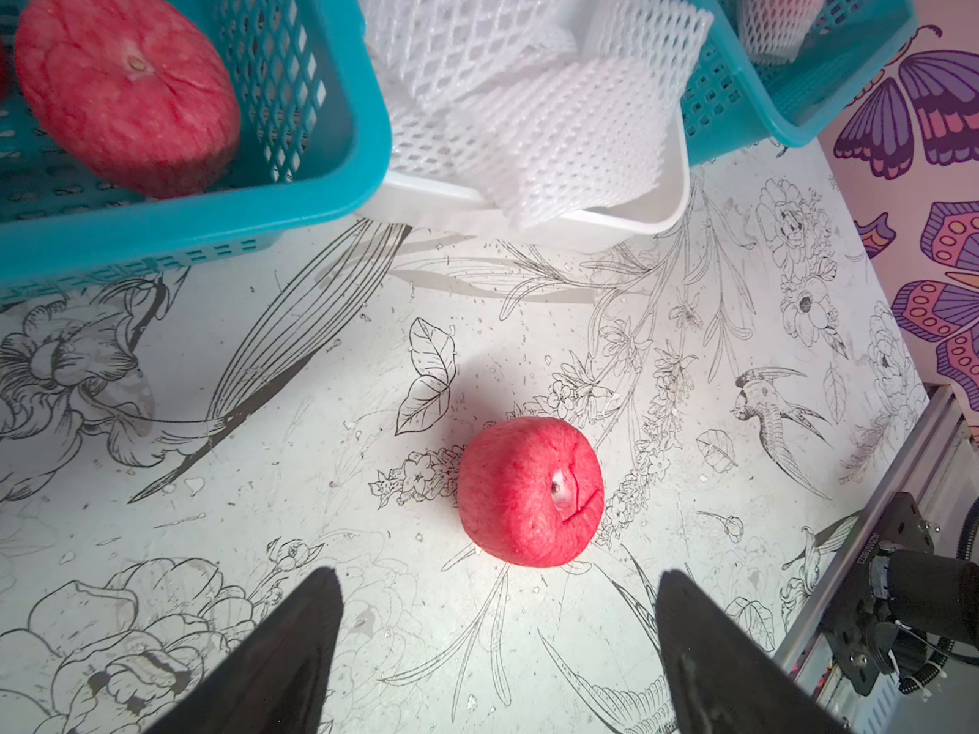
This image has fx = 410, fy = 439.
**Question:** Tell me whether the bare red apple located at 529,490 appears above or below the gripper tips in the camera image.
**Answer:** above

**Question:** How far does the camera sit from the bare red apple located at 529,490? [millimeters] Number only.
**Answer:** 184

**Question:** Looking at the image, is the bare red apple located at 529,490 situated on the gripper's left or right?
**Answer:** right

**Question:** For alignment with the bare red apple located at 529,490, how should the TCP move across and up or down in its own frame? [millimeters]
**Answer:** right 12 and down 44

